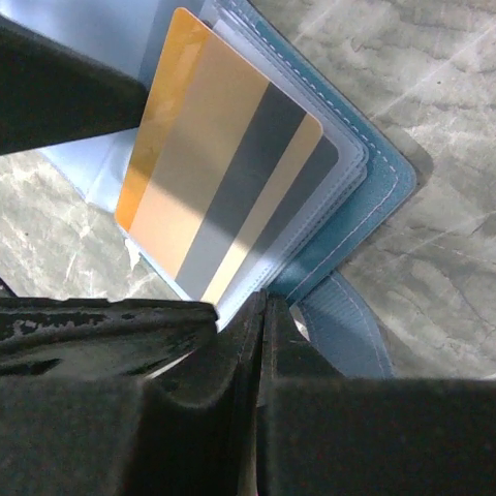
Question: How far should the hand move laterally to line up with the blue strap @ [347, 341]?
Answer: Right by 2.6 cm.

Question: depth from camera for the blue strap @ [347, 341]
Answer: 14.2 cm.

